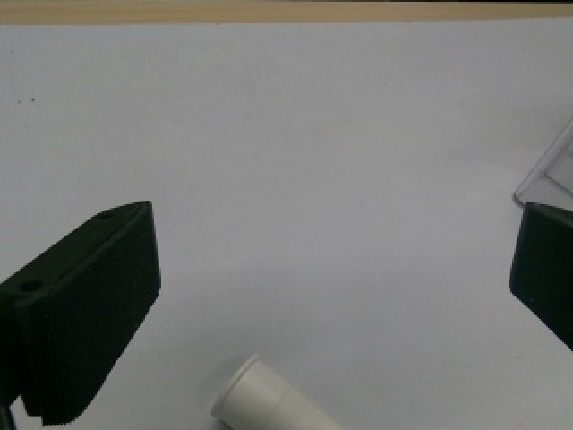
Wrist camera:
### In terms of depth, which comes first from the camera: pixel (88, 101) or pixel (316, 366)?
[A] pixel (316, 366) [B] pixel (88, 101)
A

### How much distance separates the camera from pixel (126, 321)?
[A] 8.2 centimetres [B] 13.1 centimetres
A

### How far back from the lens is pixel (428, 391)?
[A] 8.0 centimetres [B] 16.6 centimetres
B

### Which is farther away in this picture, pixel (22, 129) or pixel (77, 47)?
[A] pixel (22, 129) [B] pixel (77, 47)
B

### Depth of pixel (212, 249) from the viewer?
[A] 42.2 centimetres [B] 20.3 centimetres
B

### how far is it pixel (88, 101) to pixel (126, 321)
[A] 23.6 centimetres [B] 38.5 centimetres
A

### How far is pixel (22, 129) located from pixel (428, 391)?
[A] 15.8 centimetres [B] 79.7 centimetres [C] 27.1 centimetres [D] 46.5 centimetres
C

